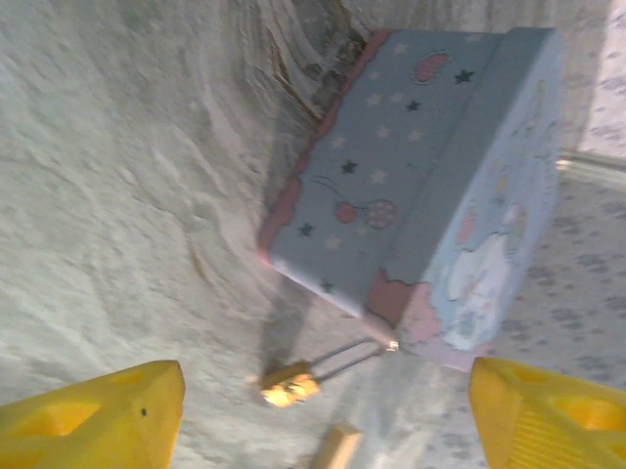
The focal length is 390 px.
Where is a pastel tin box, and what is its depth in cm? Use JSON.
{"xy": [430, 175], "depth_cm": 13.3}
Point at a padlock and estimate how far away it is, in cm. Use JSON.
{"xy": [291, 384], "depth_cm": 19.8}
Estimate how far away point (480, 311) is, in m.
0.204
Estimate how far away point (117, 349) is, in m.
0.134
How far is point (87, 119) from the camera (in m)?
0.103
